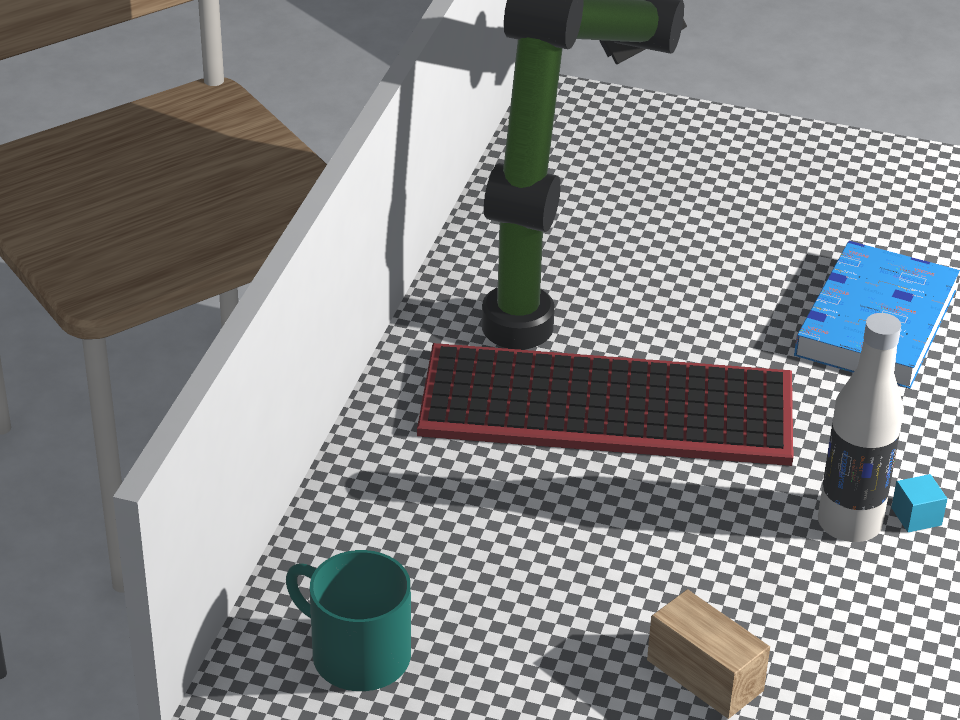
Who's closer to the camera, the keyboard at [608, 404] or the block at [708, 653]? block
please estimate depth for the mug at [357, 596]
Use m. 1.92
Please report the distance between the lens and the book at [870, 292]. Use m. 2.27
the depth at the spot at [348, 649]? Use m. 1.84
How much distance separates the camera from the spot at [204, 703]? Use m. 1.86
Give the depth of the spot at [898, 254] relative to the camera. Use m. 2.32
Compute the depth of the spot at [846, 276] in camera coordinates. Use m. 2.29
